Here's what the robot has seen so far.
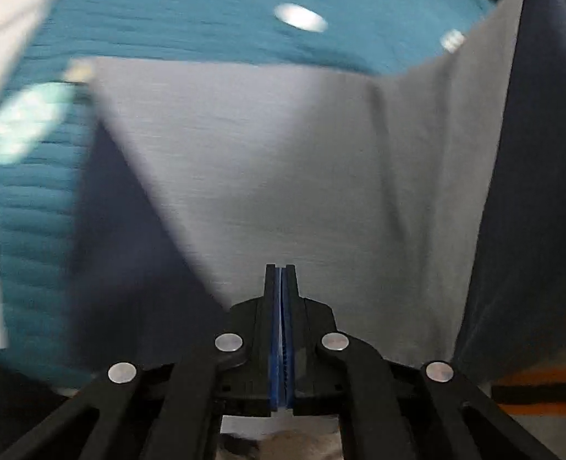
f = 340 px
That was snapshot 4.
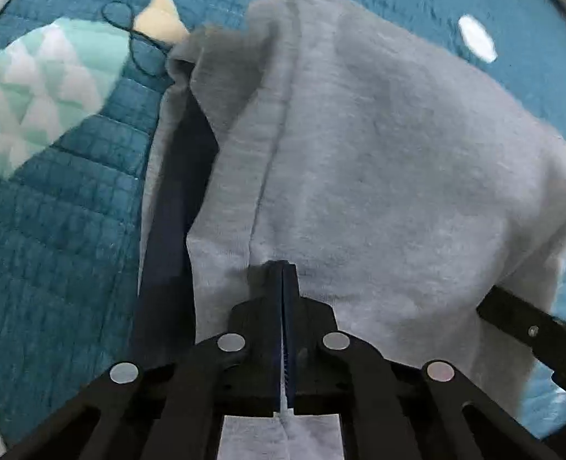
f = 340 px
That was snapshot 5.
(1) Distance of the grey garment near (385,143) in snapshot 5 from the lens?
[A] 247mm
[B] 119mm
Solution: B
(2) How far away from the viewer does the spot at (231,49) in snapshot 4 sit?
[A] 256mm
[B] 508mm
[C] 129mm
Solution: A
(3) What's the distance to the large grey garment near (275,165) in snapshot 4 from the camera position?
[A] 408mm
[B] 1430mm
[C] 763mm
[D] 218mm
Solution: D
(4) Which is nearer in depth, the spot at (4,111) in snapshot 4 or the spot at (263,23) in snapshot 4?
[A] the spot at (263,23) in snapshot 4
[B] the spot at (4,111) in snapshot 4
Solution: B
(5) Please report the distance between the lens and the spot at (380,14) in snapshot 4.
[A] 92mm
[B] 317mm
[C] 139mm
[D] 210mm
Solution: B
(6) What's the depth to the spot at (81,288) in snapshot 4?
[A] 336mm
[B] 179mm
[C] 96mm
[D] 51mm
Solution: B
